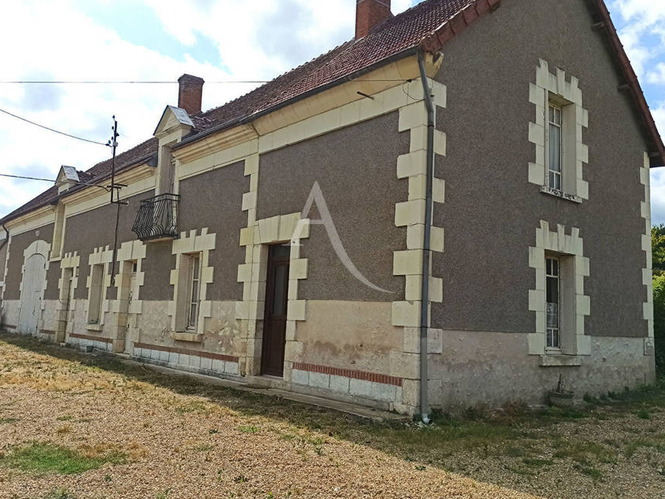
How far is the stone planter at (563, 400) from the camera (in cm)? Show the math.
Edge pixels: (547, 398), (574, 399)
Real size ≈ 38.4 cm
Apparent size = sqrt((574 - 547)^2 + (399 - 398)^2) = 27 px
Focal length ≈ 590 px
Distance from the camera = focal length * real size / apparent size = 590 * 38.4 / 27 = 839.1 cm
